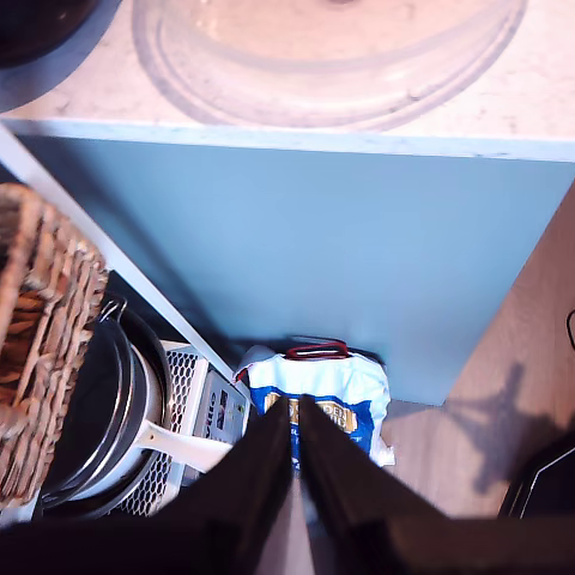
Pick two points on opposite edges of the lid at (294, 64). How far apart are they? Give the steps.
Physical span ≈ 23.2 cm
Edge pixels: (144, 64), (489, 64)
Span in the image = 489 - 144 = 345 px
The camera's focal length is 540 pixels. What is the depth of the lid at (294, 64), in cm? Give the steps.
Distance from the camera = focal length × physical span / span in the image = 540 × 23.2 / 345 = 36.3 cm
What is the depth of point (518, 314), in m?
1.138
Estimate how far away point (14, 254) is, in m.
0.321
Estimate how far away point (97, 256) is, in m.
0.413
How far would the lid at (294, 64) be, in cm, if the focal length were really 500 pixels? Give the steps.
Distance from the camera = focal length × physical span / span in the image = 500 × 23.2 / 345 = 33.6 cm
